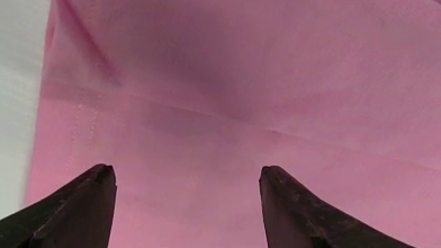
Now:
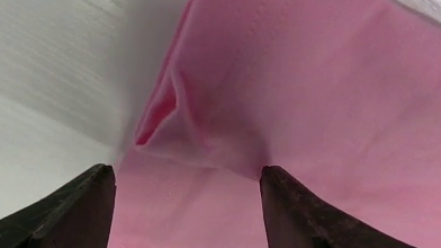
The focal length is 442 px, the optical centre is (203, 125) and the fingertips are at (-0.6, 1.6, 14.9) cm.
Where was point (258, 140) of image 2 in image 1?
[161, 59]
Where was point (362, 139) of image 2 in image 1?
[257, 45]
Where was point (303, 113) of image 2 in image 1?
[193, 24]
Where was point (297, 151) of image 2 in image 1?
[199, 67]
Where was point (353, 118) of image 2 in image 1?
[239, 22]
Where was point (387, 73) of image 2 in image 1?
out of view
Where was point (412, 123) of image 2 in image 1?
[295, 19]
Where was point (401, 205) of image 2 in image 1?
[316, 116]
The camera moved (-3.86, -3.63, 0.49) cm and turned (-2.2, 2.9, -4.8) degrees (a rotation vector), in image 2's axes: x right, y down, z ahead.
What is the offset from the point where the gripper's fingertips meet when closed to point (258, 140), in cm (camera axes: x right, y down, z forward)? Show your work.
Same point in image 1: (161, 59)
Lens distortion: small
Corrected for the turn = (161, 59) rotated by (2.2, -2.9, 4.8) degrees = (144, 37)
Shift in x = 144 - 258 = -114 px
Pixels from centre = 144 - 203 = -59 px
Depth = (focal length * move right - pixels from centre * move ahead) / shift = (442 * (-3.86) - (-59) * 0.49) / (-114) = (-1706.12 - (-28.91)) / (-114) = -1677.21 / (-114) = 14.7 cm
Right of the camera = (x - centre x) * depth / focal length = (258 - 203) * 14.7 / 442 = 1.8 cm
Down from the camera = (y - centre y) * depth / focal length = (140 - 125) * 14.7 / 442 = 0.5 cm
From the fingertips = (right, down, depth) - fingertips = (1.8, 0.5, 14.7) - (-0.6, 1.6, 14.9) = (2.4, -1.1, -0.2) cm
Between the fingers? maybe
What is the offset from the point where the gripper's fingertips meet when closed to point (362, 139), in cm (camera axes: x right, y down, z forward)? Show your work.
Same point in image 1: (257, 45)
Lens distortion: small
Corrected for the turn = (257, 45) rotated by (2.2, -2.9, 4.8) degrees = (242, 32)
Shift in x = 242 - 362 = -120 px
Pixels from centre = 242 - 203 = 39 px
Depth = (focal length * move right - pixels from centre * move ahead) / shift = (442 * (-3.86) - 39 * 0.49) / (-120) = (-1706.12 - 19.11) / (-120) = -1725.23 / (-120) = 14.4 cm
Right of the camera = (x - centre x) * depth / focal length = (362 - 203) * 14.4 / 442 = 5.2 cm
Down from the camera = (y - centre y) * depth / focal length = (139 - 125) * 14.4 / 442 = 0.5 cm
From the fingertips = (right, down, depth) - fingertips = (5.2, 0.5, 14.4) - (-0.6, 1.6, 14.9) = (5.8, -1.1, -0.5) cm
Between the fingers? no
